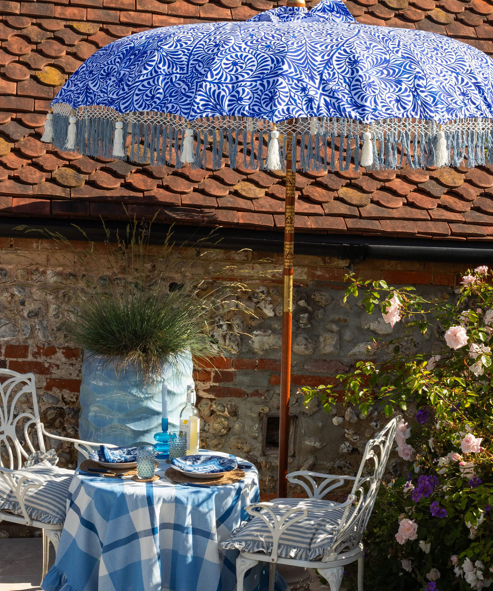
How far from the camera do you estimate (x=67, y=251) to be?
16.7ft

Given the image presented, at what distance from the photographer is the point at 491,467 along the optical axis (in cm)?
333

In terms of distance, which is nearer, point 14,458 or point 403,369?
point 403,369

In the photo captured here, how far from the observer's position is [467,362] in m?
3.77

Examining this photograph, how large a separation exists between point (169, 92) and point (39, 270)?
2.00m

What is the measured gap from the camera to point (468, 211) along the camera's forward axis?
17.7 ft

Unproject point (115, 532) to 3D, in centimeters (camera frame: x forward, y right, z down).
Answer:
(357, -56, 101)

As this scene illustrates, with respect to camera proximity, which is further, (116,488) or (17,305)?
(17,305)

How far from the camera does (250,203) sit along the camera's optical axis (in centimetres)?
518

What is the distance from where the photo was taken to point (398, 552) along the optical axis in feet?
13.2

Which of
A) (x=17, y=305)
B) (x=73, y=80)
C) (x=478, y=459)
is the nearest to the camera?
(x=478, y=459)

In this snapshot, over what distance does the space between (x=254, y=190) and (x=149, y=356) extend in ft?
4.37

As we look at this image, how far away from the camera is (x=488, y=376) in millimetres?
3698

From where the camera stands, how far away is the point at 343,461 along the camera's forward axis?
530 centimetres

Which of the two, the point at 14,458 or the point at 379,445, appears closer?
the point at 379,445

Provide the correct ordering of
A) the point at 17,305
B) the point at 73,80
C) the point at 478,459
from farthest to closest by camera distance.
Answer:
1. the point at 17,305
2. the point at 73,80
3. the point at 478,459

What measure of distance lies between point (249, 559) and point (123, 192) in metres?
2.45

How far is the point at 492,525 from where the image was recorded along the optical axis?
10.8 ft

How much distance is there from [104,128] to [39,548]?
2489 millimetres

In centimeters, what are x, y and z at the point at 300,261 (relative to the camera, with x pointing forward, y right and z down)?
(524, 34, -21)

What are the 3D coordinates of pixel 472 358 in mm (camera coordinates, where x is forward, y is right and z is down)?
(3575, 959, 268)

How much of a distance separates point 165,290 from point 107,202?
0.64 m

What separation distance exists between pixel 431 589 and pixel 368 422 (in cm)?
199
